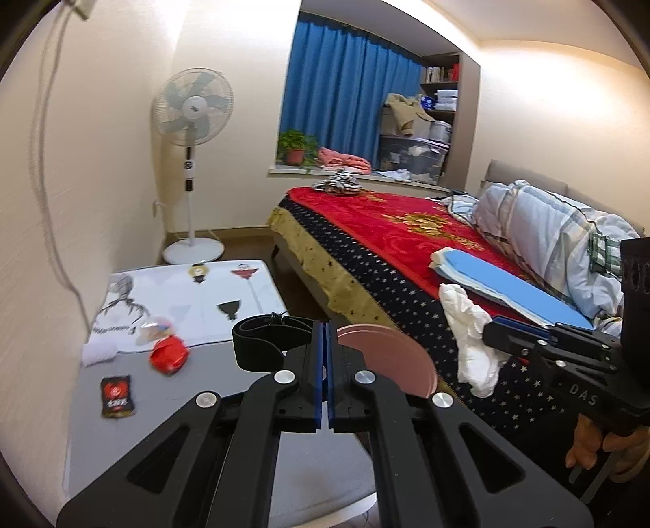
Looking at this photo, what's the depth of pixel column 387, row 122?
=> The depth is 2.273 metres.
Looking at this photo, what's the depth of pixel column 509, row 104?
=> The depth is 1.721 metres.
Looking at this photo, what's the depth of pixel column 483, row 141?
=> The depth is 2.176 metres.
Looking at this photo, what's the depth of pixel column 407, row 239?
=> The depth is 0.712 metres.
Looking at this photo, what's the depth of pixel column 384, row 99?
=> The depth is 2.239 metres.
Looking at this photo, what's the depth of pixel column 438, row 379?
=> The depth is 0.440 metres.
